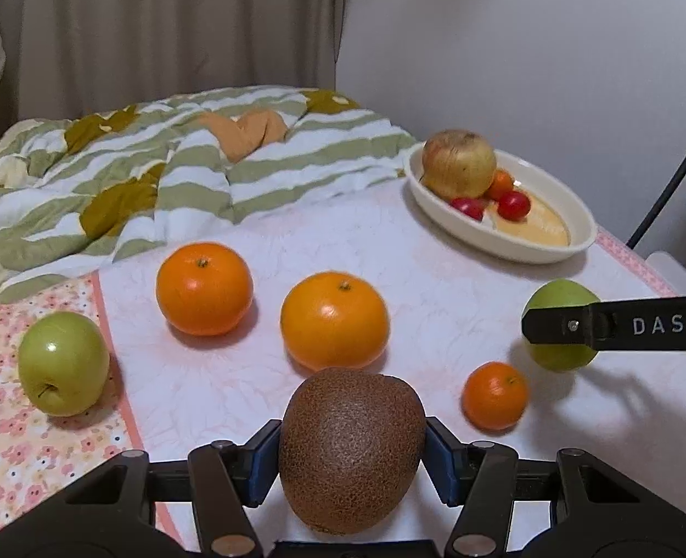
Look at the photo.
viewer distance to the spot at pixel (602, 512) - 57 mm.
the spot at pixel (298, 325) distance from the spot at pixel (208, 325) - 54 mm.
spatial distance the spot at pixel (510, 326) to the spot at pixel (461, 418) - 91 mm.
deeper of the spot at pixel (213, 107) and the spot at pixel (298, 325) - The spot at pixel (213, 107).
more distant: the spot at pixel (510, 326) or the spot at pixel (461, 418) - The spot at pixel (510, 326).
depth to the spot at pixel (66, 472) - 155 mm.
the spot at pixel (208, 325) range from camera - 216 mm.
